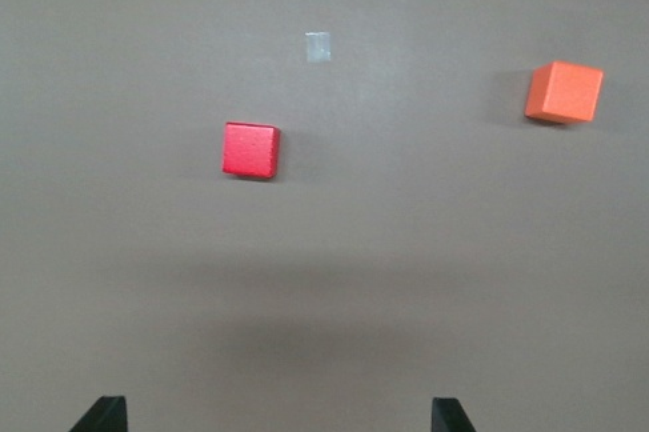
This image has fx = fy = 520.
To guard the orange block at (563, 91) against a sideways collision with the red block at (252, 150), on which side of the orange block at (563, 91) should a bumper go, right or left?
A. right B. left
B
Knock the red block at (252, 150) into the orange block at (563, 91): which way does the orange block at (563, 91) go on camera, left or right?
A. right B. left
A
